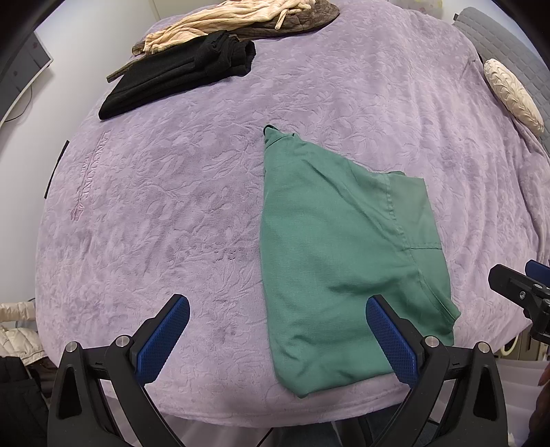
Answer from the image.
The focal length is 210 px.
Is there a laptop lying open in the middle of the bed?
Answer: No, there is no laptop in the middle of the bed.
Quick one: depth of the green garment at [340, 254]? No need to be exact.
Answer: I'd estimate 229mm.
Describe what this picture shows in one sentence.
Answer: A green garment lies spread out on a light purple bedspread, with folded fabric items near the far edge and black gripper parts with blue pads in the foreground.
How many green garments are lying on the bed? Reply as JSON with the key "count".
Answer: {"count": 1}
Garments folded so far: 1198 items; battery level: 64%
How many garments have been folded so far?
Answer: So far, 1198 items have been folded.
